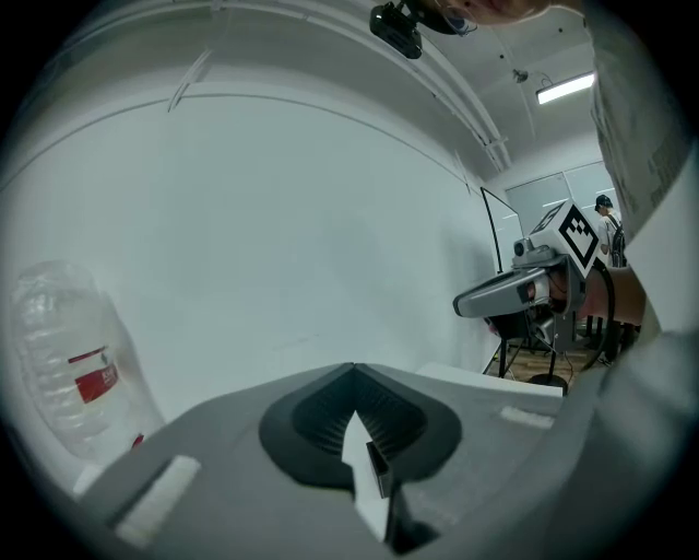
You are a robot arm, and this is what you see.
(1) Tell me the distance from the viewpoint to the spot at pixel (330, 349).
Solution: 54.3 cm.
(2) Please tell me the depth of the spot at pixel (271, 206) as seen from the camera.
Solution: It's about 48.1 cm away.
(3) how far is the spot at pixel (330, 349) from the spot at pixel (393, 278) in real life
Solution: It's about 40.0 cm.
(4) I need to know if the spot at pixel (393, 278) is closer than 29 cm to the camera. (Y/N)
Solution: N
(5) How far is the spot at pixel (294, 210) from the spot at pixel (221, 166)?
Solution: Best guess: 29.8 cm.
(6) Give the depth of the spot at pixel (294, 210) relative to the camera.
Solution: I'd say 51.9 cm.
